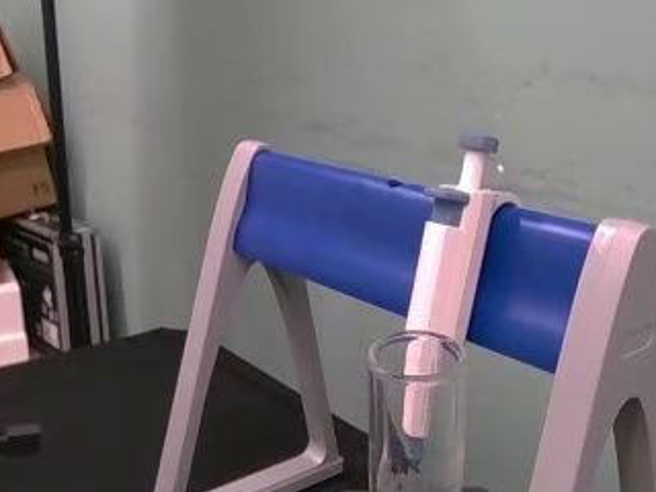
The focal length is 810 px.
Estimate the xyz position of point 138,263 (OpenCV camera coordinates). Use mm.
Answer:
(-397, 36, 1718)

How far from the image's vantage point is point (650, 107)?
2.410ft

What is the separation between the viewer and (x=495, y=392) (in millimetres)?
944

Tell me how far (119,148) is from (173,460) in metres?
1.231

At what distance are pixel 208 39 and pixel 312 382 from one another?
0.862 m

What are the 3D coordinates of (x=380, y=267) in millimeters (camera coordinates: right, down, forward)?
(29, 12, 443)

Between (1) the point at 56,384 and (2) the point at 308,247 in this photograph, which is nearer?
(2) the point at 308,247

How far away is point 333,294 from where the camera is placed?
116.5cm

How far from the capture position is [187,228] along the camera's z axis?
1.518 meters

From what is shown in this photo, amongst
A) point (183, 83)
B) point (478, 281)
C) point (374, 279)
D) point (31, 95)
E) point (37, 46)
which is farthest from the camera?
point (37, 46)

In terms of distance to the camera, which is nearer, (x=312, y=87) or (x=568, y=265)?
(x=568, y=265)

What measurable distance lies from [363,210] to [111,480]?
344 millimetres

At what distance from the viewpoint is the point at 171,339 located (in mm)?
928

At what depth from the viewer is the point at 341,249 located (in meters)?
0.467

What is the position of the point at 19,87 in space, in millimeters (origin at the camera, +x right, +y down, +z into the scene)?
(-687, -355, 1821)

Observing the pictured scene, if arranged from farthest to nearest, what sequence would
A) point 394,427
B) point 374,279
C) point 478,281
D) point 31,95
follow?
1. point 31,95
2. point 374,279
3. point 478,281
4. point 394,427

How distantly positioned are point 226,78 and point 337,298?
41.8cm

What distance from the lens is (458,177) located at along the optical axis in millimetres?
946

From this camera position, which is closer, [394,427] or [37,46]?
[394,427]

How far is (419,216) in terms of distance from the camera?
16.69 inches

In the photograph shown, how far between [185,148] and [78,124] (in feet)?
1.628

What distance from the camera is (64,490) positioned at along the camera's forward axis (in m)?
0.640

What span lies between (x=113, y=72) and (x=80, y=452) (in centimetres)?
111.6
